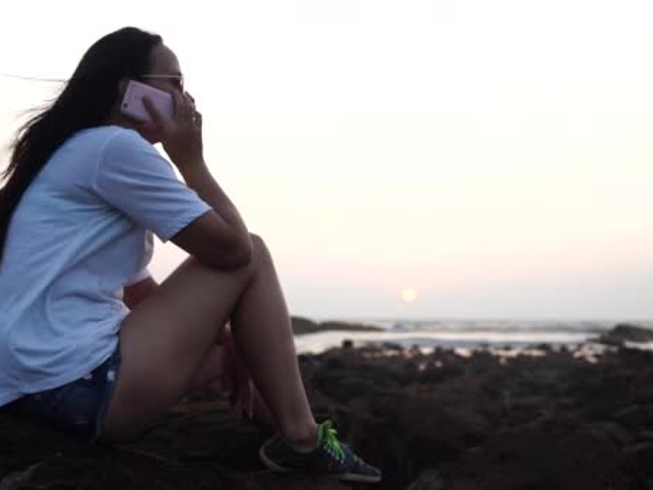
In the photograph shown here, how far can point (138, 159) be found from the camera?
2651 mm

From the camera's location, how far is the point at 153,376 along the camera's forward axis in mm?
2687

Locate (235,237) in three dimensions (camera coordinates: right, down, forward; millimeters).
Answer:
(-304, -26, 2766)

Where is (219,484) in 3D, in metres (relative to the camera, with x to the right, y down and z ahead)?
(-0.36, 0.80, 2.76)

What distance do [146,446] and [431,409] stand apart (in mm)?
2333

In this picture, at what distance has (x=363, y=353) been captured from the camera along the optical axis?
2111 cm

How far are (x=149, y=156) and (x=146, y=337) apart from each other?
1.92 ft

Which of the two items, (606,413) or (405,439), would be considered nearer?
(405,439)

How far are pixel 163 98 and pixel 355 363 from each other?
35.7 feet

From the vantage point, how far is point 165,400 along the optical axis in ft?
9.01

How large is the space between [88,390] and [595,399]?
9276 mm

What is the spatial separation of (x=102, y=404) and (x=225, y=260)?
24.2 inches

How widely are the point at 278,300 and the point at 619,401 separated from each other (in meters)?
7.85

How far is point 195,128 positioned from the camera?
3.05 m

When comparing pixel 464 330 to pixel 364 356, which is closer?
pixel 364 356

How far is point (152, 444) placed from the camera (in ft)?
12.2

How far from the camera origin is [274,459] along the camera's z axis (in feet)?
10.2

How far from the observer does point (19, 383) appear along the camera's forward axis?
2.64 meters

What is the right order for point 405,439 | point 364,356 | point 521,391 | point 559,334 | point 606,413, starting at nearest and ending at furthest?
point 405,439 < point 606,413 < point 521,391 < point 364,356 < point 559,334

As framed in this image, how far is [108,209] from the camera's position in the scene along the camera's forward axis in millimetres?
2739

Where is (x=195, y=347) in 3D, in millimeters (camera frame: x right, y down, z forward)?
(-443, 346, 2796)

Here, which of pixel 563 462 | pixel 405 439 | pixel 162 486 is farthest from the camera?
pixel 405 439

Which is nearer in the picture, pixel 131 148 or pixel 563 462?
pixel 131 148
